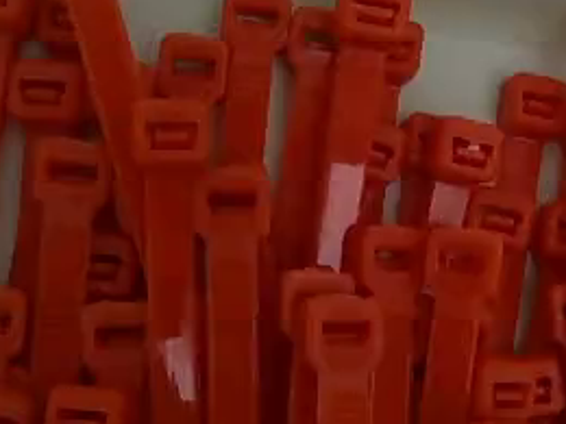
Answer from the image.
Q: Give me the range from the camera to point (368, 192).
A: Approx. 11.4 cm
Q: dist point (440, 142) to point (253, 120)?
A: Approx. 2.5 cm
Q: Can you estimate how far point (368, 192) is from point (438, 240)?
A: Approx. 1.2 cm
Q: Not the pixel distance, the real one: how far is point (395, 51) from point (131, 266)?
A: Approx. 4.6 cm
